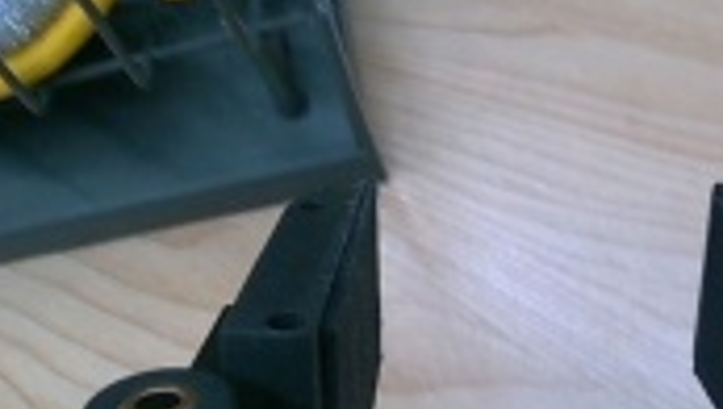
far object point (683, 335) vs point (156, 148)	Point (156, 148).
distance point (14, 302) to point (683, 335)	176 millimeters.
sensor-to-point (633, 185) distance	224 millimeters.
point (156, 281) depth value	248 millimeters.
